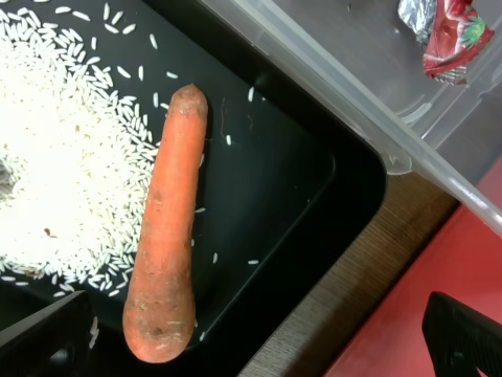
> How much lateral travel brings the tool tip in line with the red wrapper?
A: 9.4 cm right
B: 9.4 cm left
A
> How far to go forward till I'm level with the black tray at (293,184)?
A: 45.3 cm
B: 22.1 cm
C: 10.8 cm
C
> To aim at the carrot, where should the TCP go, across and up or down?
A: 5.2 cm right, 6.2 cm down
B: 5.2 cm left, 6.2 cm down
C: 5.2 cm left, 6.2 cm up
D: 5.2 cm right, 6.2 cm up
B
> Before grasping the black tray, should you move the gripper right?
A: Yes
B: No
A
> If we only count the gripper's forward direction, how far is the carrot from the fingertips?
A: 11.4 cm
B: 2.5 cm
C: 5.3 cm
D: 1.2 cm
C
> From where this photo was taken, how far away is the red wrapper?
A: 8.1 cm
B: 15.7 cm
B
